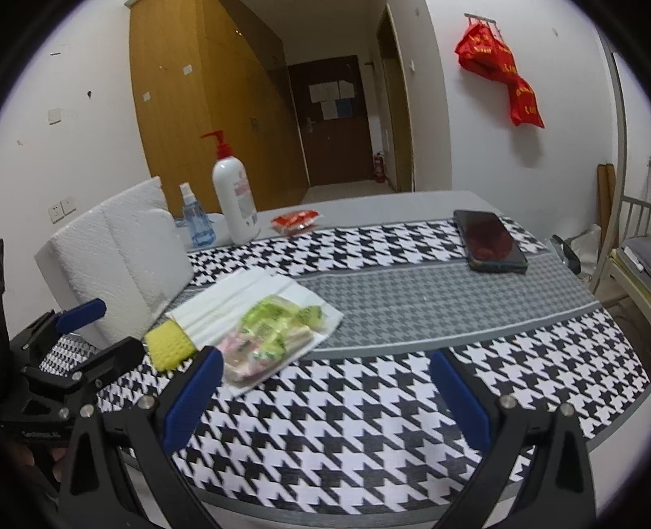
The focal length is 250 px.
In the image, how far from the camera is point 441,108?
3.245 ft

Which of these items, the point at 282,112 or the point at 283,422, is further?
the point at 282,112

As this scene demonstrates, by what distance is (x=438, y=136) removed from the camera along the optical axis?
1.152 m

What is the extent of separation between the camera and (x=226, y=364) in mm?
168

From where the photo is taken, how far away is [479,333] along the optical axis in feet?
0.574

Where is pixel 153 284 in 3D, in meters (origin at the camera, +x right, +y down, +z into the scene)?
(-0.215, 0.010, 0.257)

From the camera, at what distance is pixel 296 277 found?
29.2 centimetres

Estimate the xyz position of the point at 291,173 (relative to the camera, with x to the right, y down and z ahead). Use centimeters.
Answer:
(-42.1, -124.4, 279.7)

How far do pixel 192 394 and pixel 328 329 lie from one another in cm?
14.3

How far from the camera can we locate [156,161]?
4.095ft

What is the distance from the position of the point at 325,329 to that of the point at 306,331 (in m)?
0.019

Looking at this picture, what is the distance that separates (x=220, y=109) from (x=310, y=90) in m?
2.458

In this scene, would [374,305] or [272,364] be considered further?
[374,305]

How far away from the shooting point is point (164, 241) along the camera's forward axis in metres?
0.276

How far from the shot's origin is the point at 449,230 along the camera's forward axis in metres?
0.327

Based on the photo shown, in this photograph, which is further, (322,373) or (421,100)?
(421,100)

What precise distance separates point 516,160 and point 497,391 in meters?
1.459

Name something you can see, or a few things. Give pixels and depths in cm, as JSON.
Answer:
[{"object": "phone", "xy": [490, 240], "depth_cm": 26.6}, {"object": "red packet", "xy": [294, 219], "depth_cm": 39.2}]
